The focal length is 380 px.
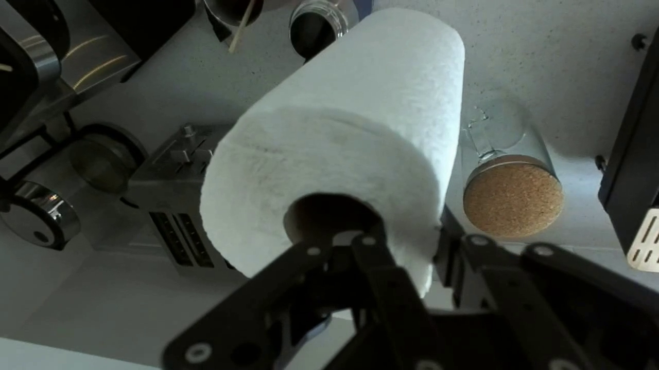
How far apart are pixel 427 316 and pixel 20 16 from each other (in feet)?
1.52

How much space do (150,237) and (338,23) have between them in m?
0.76

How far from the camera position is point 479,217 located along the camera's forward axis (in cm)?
48.9

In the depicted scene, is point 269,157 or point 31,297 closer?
point 269,157

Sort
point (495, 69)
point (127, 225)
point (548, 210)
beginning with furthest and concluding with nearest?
point (127, 225) → point (495, 69) → point (548, 210)

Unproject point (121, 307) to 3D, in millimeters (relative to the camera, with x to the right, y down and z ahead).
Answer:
(-448, 258, 805)

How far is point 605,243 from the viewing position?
28.24 inches

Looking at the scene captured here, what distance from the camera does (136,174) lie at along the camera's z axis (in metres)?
0.65

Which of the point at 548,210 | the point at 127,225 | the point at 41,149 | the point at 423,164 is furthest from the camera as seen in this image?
the point at 127,225

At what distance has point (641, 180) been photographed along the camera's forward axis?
472mm

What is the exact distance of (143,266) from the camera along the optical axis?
2.918 ft

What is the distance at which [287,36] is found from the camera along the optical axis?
0.62 m

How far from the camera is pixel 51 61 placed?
375mm

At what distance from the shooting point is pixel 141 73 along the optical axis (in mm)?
732

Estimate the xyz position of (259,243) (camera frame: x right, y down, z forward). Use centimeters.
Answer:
(-3.2, 2.5, 16.3)

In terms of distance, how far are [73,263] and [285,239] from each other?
0.97 m

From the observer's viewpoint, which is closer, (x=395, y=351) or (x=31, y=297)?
(x=395, y=351)

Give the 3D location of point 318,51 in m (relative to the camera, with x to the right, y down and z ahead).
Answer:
(-0.016, -0.156, 0.433)

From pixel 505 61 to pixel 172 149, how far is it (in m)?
0.58

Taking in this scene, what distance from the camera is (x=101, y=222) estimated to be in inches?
37.17

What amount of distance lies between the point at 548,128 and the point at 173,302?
2.568 ft

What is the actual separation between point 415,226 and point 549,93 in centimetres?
54.9
